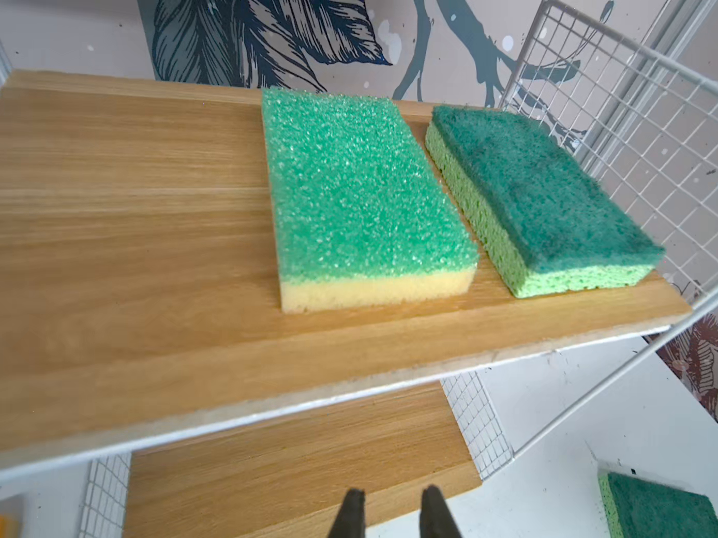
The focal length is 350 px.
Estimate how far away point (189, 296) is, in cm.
11.4
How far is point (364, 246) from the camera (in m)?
0.117
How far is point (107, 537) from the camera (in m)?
0.261
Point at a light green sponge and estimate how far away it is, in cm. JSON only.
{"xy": [374, 242], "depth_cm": 11.9}
